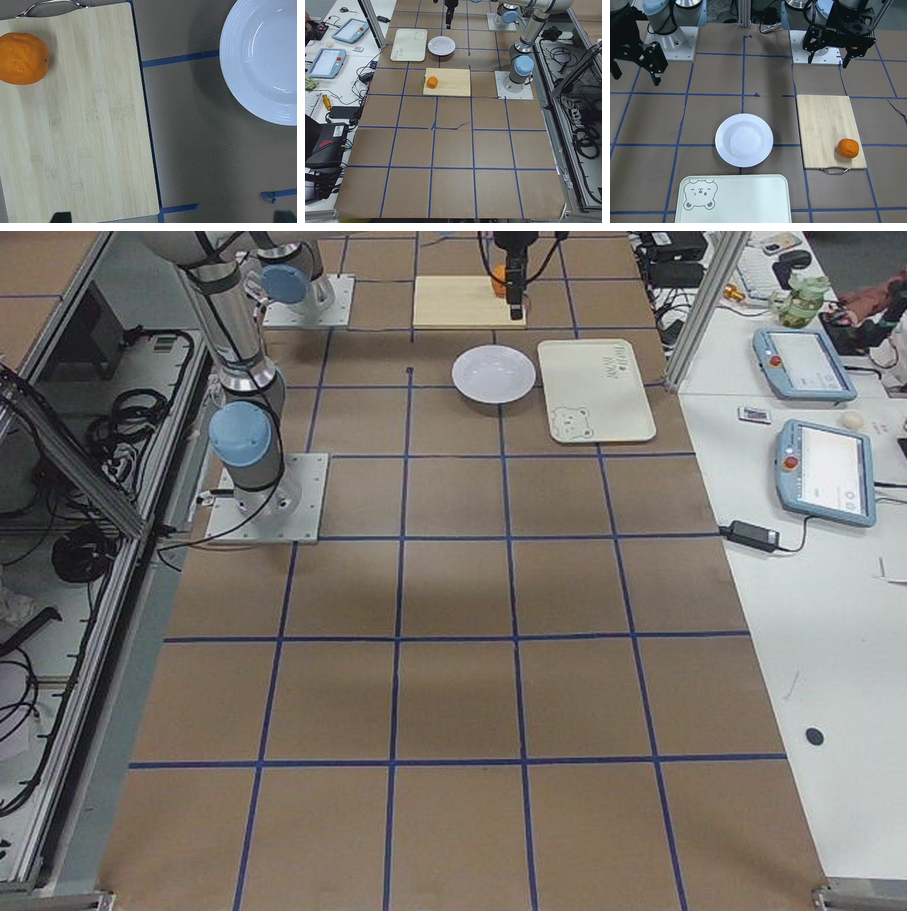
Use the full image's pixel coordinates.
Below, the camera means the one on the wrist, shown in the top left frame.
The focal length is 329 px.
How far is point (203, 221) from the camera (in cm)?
53.4
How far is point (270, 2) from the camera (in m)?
0.480
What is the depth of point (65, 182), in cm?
52.3
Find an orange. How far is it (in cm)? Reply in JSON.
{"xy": [20, 58], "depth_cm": 44.1}
